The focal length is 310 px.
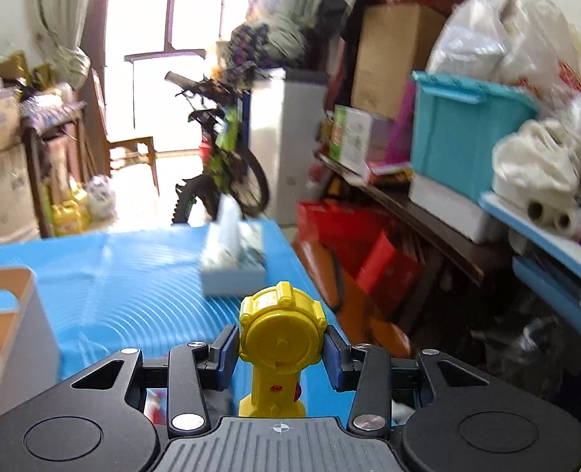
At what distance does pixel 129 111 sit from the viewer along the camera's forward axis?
2581 mm

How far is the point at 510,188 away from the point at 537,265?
154 mm

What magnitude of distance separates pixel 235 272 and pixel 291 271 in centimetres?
11.6

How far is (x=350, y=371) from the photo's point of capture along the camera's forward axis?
0.092m

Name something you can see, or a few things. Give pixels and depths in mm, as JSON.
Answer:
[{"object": "yellow toy", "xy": [282, 345], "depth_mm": 124}]

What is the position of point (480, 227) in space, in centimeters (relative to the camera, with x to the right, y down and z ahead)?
(43.5, -2.8, 60.8)

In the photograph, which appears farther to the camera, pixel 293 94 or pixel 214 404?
pixel 293 94

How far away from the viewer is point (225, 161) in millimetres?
1057

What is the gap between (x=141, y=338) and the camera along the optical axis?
1.092 feet

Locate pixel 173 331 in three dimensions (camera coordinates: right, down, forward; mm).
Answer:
(-146, 117, 352)

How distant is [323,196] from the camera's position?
1303mm

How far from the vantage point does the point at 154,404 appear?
218mm

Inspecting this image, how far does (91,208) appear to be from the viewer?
60.21 inches

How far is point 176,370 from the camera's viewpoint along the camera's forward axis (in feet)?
0.253

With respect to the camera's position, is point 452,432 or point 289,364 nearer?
point 452,432

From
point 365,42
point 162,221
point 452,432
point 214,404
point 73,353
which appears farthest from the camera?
point 162,221

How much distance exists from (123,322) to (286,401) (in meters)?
0.311

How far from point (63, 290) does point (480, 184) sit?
82.9cm
